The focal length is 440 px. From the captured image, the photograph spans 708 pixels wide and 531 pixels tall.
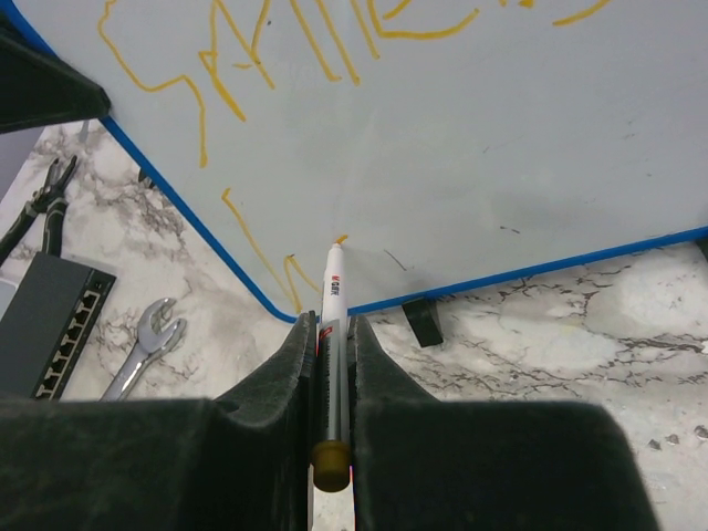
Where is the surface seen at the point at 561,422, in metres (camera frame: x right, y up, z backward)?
(0.016, -0.012, -0.034)

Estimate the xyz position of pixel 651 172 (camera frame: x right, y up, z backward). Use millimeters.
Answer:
(116, 38, -170)

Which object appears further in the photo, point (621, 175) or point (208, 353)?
point (208, 353)

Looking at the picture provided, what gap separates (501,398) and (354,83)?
165mm

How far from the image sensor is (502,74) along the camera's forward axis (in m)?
0.147

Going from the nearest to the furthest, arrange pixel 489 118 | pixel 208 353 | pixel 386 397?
pixel 386 397
pixel 489 118
pixel 208 353

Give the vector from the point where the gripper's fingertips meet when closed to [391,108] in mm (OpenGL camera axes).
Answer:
(18, 79, -13)

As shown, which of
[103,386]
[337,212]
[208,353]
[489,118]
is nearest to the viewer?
[489,118]

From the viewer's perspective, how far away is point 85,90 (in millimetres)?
168

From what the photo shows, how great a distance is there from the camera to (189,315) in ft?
1.097

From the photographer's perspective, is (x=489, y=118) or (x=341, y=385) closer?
(x=341, y=385)

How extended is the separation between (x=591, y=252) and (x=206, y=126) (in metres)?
0.183

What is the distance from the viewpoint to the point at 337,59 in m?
0.152

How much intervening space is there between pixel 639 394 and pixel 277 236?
0.185m

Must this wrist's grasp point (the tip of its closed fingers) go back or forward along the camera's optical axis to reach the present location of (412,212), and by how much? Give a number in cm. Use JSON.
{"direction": "forward", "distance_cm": 4.7}

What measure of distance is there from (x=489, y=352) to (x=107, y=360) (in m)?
0.306

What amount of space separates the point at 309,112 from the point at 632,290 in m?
0.175

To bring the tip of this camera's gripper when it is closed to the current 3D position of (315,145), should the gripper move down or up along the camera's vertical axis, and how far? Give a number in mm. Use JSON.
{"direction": "up", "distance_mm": 70}

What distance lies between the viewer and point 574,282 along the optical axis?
224 mm

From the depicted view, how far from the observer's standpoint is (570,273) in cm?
22.7

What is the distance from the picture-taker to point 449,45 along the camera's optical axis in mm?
144

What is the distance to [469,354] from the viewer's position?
0.234 meters

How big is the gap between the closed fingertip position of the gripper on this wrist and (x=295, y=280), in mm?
95

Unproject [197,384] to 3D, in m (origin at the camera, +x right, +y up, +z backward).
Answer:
(-0.114, -0.082, -0.307)

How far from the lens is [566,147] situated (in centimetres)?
16.3

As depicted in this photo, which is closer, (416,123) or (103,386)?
(416,123)

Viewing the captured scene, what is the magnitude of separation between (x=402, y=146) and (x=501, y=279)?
0.306 feet
